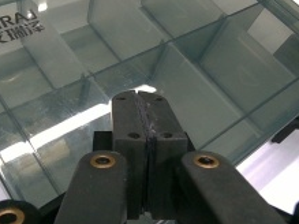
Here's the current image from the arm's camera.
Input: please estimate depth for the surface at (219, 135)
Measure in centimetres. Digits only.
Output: 14.2
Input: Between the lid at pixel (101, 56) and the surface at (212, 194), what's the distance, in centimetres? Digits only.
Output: 13.9
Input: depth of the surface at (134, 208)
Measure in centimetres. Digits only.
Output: 8.4
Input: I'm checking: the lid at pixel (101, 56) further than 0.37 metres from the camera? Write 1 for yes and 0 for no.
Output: 0
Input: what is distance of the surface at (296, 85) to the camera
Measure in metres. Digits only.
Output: 0.165
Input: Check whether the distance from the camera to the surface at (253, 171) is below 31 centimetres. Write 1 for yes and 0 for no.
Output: 1
